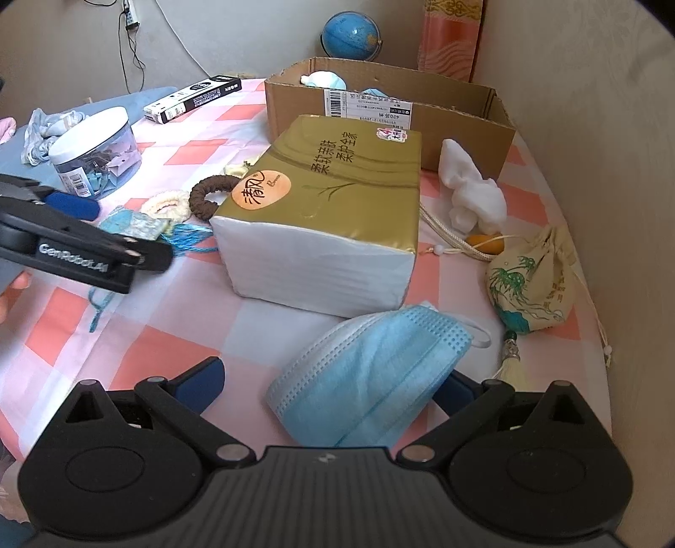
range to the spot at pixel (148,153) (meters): 0.307
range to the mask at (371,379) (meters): 0.110
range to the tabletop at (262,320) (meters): 0.173
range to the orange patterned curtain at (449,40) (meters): 0.576
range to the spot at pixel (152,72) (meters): 1.140
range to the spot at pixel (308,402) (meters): 0.114
